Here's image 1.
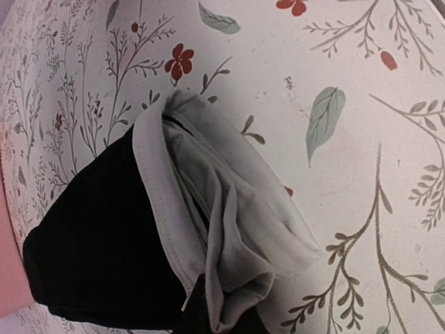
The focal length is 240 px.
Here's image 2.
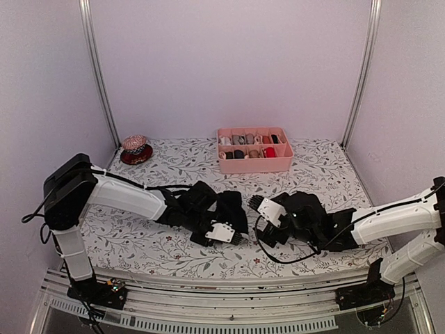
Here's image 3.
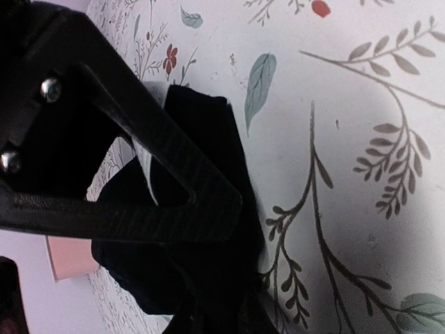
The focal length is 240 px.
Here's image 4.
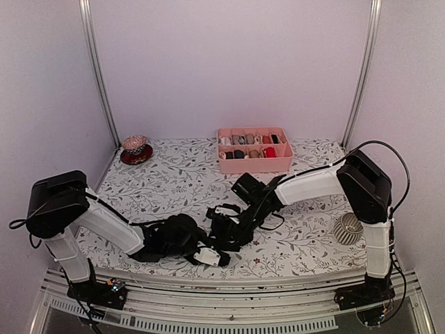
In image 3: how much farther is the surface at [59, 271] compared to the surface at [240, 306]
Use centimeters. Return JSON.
{"result_cm": 19.5}
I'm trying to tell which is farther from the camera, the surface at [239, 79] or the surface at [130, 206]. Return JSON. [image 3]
{"result": "surface at [239, 79]"}
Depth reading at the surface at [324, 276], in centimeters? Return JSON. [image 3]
{"result_cm": 6.7}
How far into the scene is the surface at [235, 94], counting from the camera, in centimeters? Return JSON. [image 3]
{"result_cm": 9.4}
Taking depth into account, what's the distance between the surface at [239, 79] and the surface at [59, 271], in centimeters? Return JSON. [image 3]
{"result_cm": 36.7}
